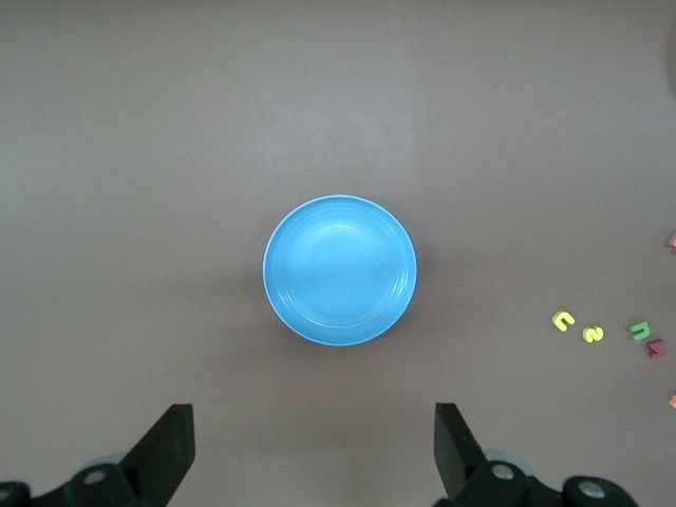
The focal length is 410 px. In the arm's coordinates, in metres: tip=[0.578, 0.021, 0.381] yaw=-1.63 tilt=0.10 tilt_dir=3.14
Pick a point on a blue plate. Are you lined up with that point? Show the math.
Blue plate: pixel (339, 261)
Going straight down, the gripper lands at: (331, 250)
Error right in the picture ≈ 0.010 m
Error up in the picture ≈ -0.014 m
Picture right, in the arm's axes = (cos(yaw), sin(yaw)) = (cos(-1.63), sin(-1.63)) = (-0.059, -0.998)
Picture up, in the arm's axes = (-sin(yaw), cos(yaw)) = (0.998, -0.059)
Move = error right * picture right + error up * picture up = 0.010 * (-0.059, -0.998) + (-0.014) * (0.998, -0.059) = (-0.015, -0.009) m
Target = tip + move = (0.578, 0.021) + (-0.015, -0.009) = (0.563, 0.012) m
Distance to move = sqrt((-0.015)^2 + (-0.009)^2) = 0.017 m
Lined up (within 0.02 m)? 0.017 < 0.02, so yes
